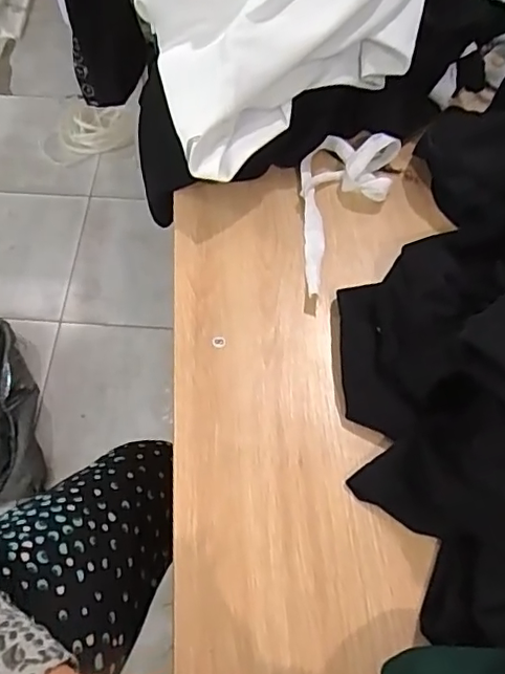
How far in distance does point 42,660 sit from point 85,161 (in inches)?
59.05

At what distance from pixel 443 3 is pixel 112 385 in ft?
3.055

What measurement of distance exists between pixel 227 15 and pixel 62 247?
0.986 meters

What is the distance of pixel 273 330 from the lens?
1.719 ft

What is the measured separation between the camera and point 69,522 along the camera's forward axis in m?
0.512

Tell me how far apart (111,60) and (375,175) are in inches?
33.54

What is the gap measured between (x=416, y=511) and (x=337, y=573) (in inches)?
2.82

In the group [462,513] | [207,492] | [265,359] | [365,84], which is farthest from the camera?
[365,84]

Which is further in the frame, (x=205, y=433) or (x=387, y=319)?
(x=387, y=319)

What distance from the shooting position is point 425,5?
59.7cm

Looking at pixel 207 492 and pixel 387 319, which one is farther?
pixel 387 319

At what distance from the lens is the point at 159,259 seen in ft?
4.724

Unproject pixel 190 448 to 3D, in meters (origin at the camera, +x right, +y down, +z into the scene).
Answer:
(-0.050, 0.087, 0.463)

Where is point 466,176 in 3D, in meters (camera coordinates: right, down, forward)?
(0.207, -0.156, 0.586)

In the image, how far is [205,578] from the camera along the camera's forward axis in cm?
41.8

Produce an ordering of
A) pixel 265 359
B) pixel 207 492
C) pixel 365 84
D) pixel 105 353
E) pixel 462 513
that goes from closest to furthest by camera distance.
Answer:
pixel 462 513
pixel 207 492
pixel 265 359
pixel 365 84
pixel 105 353

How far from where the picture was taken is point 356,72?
582mm

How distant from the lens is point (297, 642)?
1.310ft

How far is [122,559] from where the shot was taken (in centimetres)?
52.5

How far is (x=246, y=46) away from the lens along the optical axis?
1.736 ft

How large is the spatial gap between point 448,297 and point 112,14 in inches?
38.07

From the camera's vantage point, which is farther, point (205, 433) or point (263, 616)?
point (205, 433)

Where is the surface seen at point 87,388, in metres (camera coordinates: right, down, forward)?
(-0.359, 0.111, 1.255)
